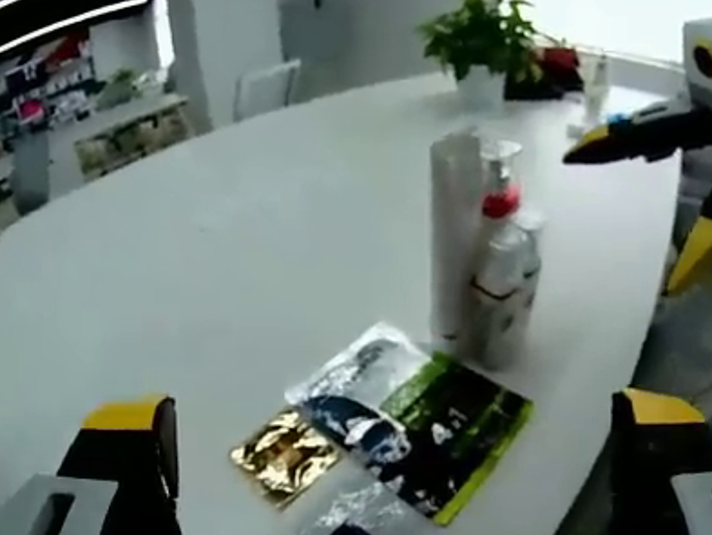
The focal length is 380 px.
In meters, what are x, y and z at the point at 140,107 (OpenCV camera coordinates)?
(-1.472, -1.029, 2.127)

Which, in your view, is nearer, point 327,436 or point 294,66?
point 327,436

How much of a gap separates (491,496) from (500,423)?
58mm

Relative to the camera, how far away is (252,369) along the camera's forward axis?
325mm

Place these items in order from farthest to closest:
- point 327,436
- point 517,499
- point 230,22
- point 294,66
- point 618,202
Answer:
point 230,22 → point 294,66 → point 618,202 → point 327,436 → point 517,499

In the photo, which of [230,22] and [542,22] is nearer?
[542,22]

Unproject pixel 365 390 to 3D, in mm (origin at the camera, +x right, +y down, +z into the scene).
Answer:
(6, 97, 293)

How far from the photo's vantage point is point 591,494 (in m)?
0.19

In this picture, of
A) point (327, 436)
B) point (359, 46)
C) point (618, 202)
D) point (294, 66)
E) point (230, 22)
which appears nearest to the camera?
point (327, 436)

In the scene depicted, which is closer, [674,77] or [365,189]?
[365,189]

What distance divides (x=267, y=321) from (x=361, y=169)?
39.1 centimetres

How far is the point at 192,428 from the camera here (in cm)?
27.4

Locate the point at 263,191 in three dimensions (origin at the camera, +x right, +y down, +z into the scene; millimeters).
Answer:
(-159, -128, 638)

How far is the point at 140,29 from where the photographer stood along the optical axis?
3988mm

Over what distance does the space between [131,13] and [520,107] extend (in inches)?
213.87

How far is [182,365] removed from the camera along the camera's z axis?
0.33 metres

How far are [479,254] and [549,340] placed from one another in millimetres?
131

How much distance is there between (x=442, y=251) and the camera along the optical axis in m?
0.25

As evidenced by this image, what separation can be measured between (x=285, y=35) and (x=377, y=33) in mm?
1026

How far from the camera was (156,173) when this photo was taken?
32.05 inches

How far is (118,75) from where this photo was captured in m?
3.62

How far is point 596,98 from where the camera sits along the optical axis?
910 millimetres

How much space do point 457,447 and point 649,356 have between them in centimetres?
21.5
